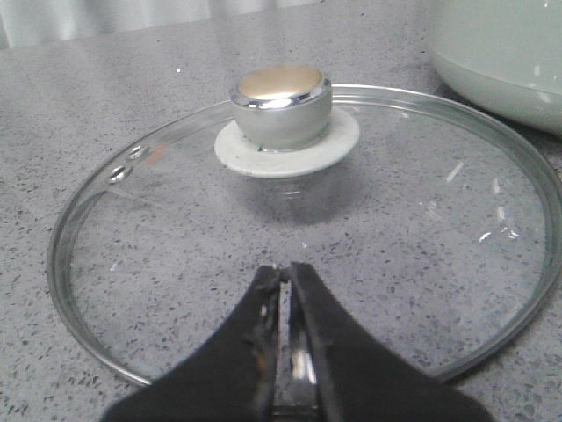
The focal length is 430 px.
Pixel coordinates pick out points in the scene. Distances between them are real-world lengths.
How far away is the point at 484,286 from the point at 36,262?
201 millimetres

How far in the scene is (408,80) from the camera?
337 mm

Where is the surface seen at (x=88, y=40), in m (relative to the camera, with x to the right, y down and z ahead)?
(-0.257, -0.203, 0.580)

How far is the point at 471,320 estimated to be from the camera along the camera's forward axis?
15.3cm

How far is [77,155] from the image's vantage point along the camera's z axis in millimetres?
304

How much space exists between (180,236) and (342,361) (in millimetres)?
158

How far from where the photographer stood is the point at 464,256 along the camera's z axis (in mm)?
178

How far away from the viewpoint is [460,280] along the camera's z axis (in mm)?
168

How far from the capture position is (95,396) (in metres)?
0.149

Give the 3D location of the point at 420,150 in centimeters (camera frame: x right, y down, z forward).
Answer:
(7.9, -2.4, 24.8)

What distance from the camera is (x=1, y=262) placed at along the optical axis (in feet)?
0.711

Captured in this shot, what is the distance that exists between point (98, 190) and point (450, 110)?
0.729 feet

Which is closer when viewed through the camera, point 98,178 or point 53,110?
point 98,178

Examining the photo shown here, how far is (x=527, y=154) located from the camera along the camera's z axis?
0.743ft

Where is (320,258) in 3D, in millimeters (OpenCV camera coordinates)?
(17, 28, 188)

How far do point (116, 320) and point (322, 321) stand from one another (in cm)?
12.2

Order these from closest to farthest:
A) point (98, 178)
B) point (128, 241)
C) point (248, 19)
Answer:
1. point (128, 241)
2. point (98, 178)
3. point (248, 19)

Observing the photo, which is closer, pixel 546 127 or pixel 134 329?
pixel 134 329

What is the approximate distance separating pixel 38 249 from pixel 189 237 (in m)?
0.079

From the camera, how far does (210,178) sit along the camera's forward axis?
0.835ft

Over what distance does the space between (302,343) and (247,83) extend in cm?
14.3

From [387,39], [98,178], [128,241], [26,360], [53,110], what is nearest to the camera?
[26,360]

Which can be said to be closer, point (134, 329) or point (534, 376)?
point (534, 376)
